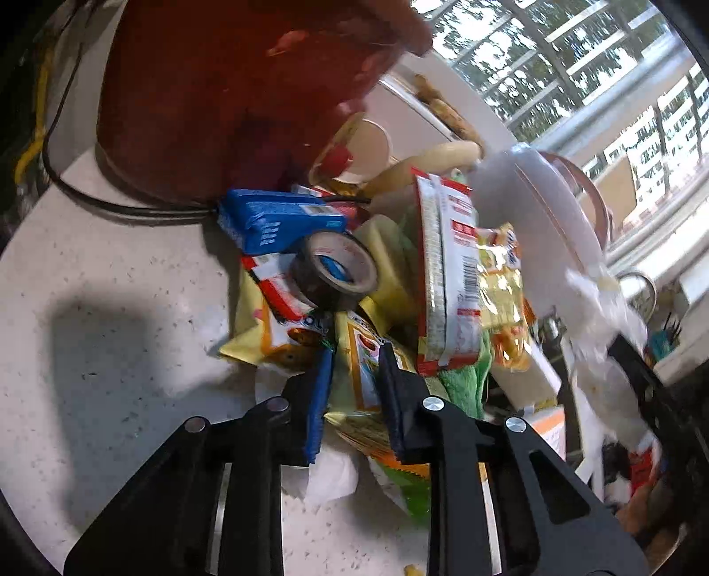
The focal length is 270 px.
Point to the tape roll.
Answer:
(336, 270)

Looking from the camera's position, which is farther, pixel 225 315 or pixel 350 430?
pixel 225 315

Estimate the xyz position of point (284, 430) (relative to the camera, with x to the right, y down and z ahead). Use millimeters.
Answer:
(-21, 42, 70)

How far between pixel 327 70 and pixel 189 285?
0.473 feet

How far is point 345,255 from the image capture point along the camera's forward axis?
159 millimetres

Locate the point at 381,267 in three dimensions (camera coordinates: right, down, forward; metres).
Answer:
(0.015, -0.012, 0.162)

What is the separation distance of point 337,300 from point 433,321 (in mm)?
51

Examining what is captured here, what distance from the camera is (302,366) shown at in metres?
0.132

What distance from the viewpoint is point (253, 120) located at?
4.86 inches

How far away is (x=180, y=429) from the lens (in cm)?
6.1

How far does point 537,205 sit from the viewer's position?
0.214 meters

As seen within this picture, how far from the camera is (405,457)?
65 mm

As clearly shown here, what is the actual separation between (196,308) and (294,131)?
119 millimetres

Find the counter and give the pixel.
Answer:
[111, 310]

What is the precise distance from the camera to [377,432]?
0.311 feet

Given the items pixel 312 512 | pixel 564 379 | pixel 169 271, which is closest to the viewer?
pixel 312 512

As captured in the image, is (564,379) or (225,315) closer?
(225,315)

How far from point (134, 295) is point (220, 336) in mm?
57

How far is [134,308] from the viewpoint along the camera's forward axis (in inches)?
4.36

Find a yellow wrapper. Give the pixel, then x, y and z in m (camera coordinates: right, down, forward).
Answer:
[359, 372], at (0.001, 0.035, 0.109)
